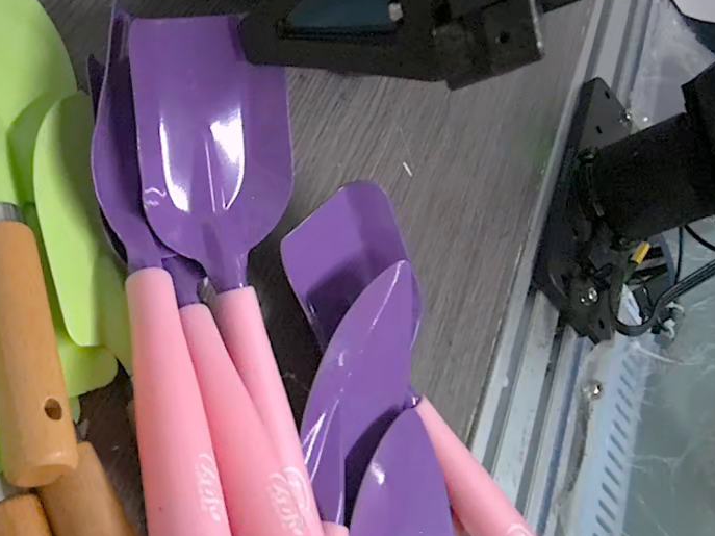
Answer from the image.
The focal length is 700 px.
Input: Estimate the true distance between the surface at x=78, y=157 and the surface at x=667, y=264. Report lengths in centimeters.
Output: 42.9
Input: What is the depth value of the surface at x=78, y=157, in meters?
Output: 0.245
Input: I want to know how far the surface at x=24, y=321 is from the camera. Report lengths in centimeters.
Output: 19.0
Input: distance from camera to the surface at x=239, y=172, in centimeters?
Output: 28.2
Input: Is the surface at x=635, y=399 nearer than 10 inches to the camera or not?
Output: No.
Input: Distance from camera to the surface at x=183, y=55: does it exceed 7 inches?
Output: Yes.
